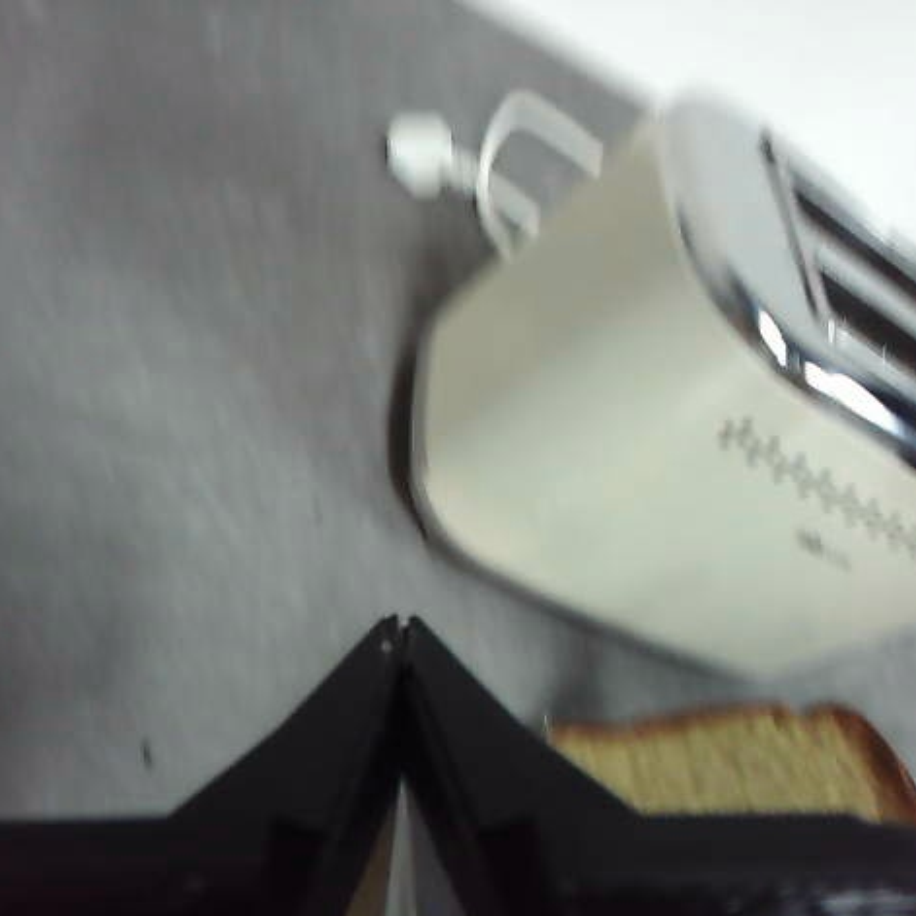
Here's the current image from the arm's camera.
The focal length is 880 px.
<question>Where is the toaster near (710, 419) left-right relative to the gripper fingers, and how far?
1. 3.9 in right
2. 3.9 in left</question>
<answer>1</answer>
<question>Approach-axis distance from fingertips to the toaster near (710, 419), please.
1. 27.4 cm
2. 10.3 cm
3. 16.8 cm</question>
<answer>3</answer>
